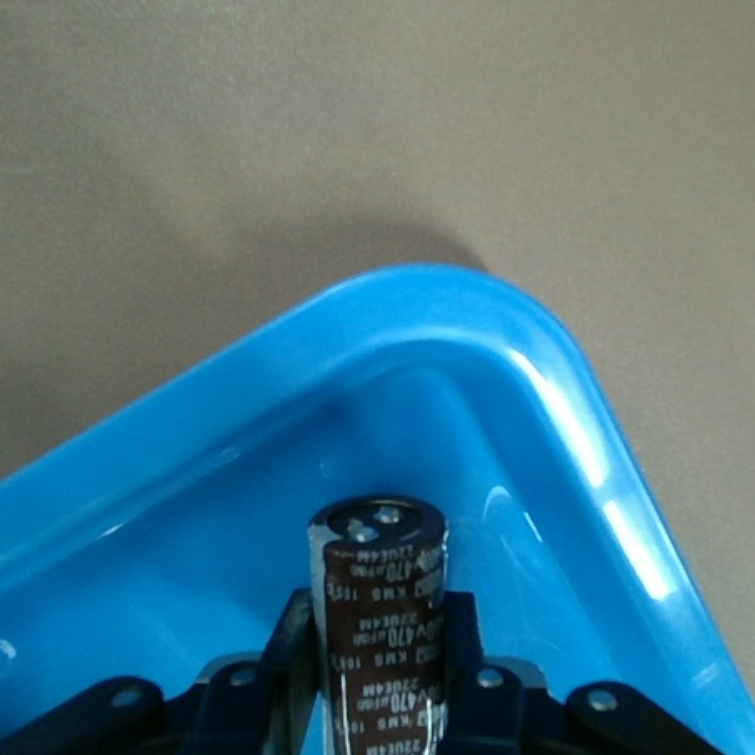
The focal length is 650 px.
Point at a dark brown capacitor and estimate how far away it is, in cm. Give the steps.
Position in the image: (380, 642)
Edge pixels: (319, 646), (442, 646)
Apparent size = 442 − 319 = 123 px
True size ≈ 2.6 cm
Depth = focal length × true size / apparent size = 650 × 2.6 / 123 = 13.7 cm
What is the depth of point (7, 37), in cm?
12.5
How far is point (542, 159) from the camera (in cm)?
14.2
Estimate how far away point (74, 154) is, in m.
0.131
